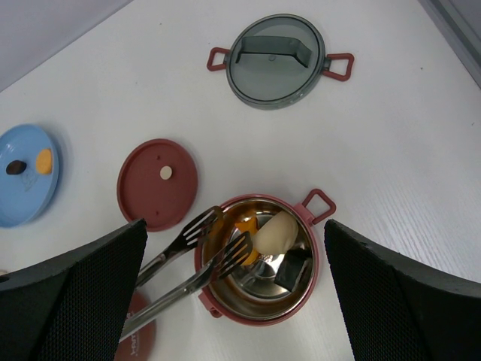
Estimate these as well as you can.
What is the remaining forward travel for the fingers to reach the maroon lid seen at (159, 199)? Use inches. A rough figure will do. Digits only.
8
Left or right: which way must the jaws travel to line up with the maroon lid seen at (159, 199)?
left
